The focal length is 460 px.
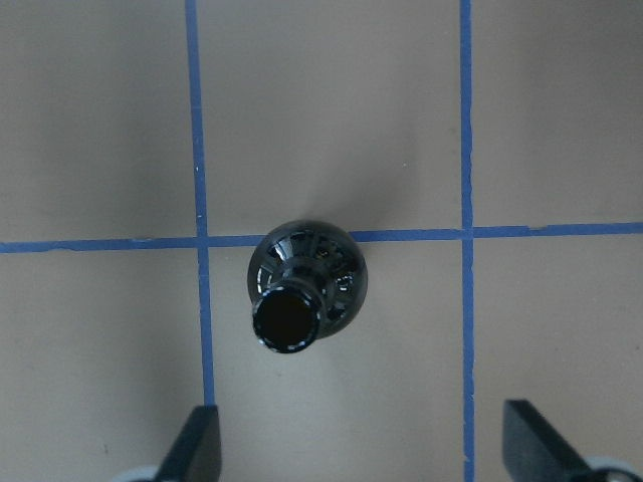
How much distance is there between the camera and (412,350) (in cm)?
42.8

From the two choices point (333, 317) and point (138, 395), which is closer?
point (333, 317)

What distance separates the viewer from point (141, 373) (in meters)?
0.439

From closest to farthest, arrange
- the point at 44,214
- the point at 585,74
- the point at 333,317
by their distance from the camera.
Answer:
the point at 333,317 < the point at 585,74 < the point at 44,214

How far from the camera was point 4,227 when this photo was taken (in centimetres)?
43.5

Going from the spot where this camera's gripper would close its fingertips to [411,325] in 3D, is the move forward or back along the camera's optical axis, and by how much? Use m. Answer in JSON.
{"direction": "forward", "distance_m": 0.267}

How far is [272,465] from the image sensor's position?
1.444 feet

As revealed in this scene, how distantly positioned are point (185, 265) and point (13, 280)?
0.546 feet

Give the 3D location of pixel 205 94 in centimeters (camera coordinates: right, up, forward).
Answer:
(-11.0, 13.0, 42.0)

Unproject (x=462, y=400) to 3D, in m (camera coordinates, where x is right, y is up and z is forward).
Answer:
(0.125, -0.150, 0.429)

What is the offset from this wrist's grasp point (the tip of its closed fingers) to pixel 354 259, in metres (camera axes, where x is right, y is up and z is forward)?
(0.005, 0.048, 0.112)

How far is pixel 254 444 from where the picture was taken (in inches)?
17.31

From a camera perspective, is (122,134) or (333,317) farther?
(122,134)

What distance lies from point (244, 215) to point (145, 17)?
7.84 inches

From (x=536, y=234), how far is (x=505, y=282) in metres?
0.051

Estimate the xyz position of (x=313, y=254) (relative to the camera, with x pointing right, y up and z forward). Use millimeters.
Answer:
(-8, -9, 260)

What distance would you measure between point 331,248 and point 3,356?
37.6cm

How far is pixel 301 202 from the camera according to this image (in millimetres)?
423

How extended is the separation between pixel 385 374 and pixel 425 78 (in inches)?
10.63

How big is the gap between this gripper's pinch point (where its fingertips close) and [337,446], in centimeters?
30.8

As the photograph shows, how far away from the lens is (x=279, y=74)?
417mm

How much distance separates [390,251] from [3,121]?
378 millimetres

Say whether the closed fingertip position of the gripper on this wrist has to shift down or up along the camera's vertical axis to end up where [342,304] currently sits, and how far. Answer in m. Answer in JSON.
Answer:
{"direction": "up", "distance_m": 0.023}

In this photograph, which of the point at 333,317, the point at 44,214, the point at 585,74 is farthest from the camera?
the point at 44,214

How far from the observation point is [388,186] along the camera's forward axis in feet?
1.375

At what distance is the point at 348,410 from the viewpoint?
1.423 feet

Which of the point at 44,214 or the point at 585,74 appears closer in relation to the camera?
the point at 585,74
